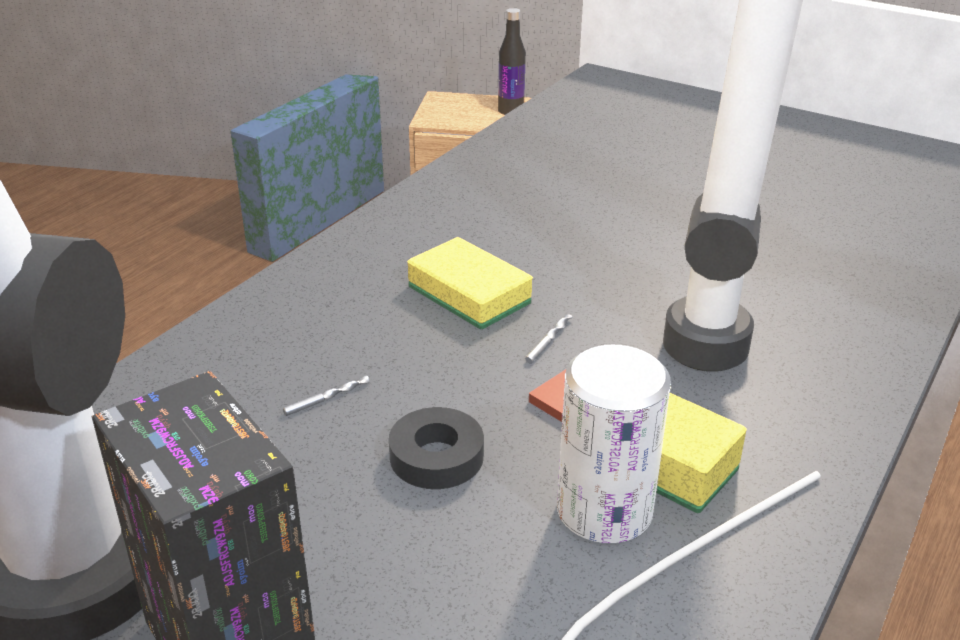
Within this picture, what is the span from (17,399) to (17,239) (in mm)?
82

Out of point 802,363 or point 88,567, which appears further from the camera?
point 802,363

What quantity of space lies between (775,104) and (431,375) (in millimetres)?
338

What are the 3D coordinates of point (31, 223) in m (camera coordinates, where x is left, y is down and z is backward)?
(1.291, -0.278, -2.972)

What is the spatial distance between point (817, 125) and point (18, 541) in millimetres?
1026

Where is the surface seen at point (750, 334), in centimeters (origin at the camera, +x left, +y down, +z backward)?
(-22.1, 1.2, -84.4)

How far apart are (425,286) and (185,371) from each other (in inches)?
8.79

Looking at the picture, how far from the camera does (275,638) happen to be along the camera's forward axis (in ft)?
1.847

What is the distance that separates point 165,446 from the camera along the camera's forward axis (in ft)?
1.712

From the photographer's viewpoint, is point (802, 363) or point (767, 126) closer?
point (767, 126)

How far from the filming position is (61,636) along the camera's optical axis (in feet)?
2.000

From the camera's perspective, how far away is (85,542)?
0.616 m

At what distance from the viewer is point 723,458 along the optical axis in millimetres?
711

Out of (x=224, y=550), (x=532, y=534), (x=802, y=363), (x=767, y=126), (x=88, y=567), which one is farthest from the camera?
(x=802, y=363)

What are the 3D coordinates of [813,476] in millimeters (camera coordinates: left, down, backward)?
(-239, 112, -739)

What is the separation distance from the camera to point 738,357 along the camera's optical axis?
0.846 metres

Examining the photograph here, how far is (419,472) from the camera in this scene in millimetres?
727

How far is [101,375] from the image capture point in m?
0.573

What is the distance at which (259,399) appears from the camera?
0.817 metres

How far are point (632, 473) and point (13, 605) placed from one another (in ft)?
1.240

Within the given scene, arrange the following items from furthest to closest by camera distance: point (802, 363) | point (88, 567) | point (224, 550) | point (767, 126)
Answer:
point (802, 363) > point (767, 126) > point (88, 567) > point (224, 550)

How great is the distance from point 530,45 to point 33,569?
7.944 feet

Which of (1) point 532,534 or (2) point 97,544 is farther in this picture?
(1) point 532,534
